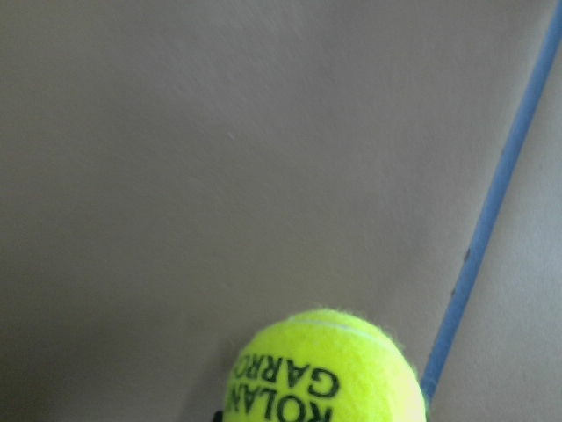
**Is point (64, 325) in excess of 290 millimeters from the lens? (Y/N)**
N

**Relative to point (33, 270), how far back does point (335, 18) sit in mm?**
~26 millimeters

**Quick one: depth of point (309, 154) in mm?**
~186 millimeters

